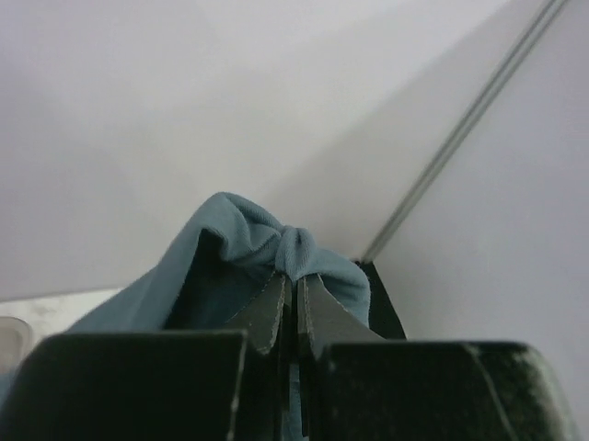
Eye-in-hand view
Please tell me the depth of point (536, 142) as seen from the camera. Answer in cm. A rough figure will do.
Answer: 74 cm.
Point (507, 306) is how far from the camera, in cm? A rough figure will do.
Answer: 79 cm.
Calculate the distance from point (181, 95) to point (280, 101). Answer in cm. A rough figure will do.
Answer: 16 cm.
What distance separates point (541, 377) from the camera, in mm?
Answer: 33 mm.
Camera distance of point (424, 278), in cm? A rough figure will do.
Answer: 97 cm.
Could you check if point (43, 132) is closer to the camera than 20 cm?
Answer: Nope.
